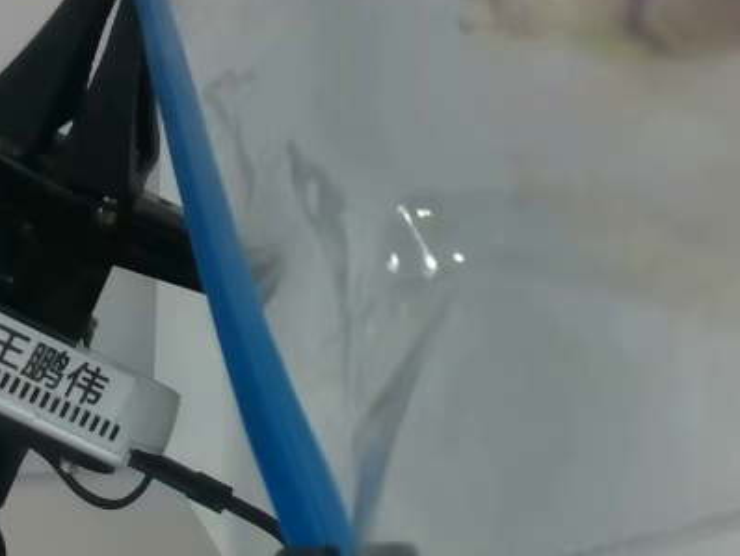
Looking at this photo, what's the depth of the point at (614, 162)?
0.296 m
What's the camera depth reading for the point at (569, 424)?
0.296 m
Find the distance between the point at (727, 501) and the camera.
0.263 m
